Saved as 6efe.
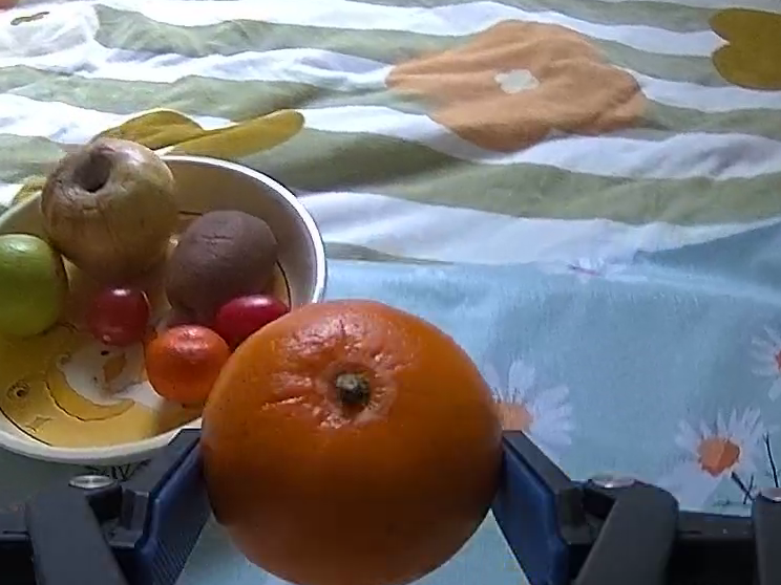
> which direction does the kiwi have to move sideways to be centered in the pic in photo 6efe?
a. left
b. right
b
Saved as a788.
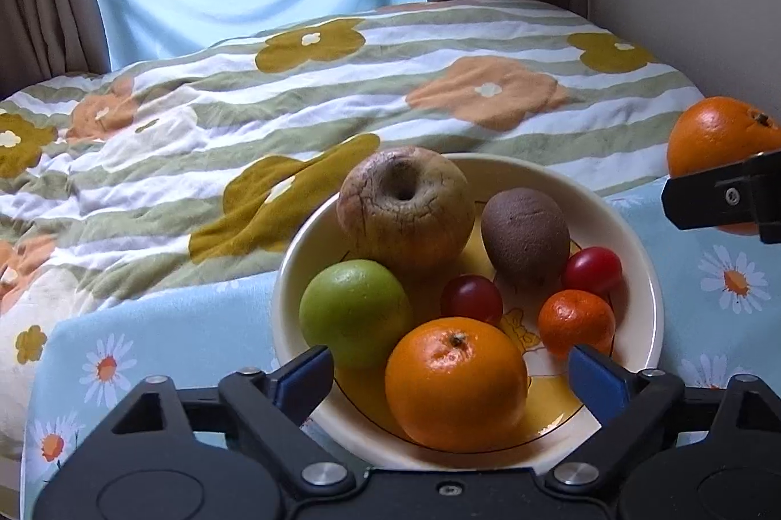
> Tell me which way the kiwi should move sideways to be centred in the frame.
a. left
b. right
a
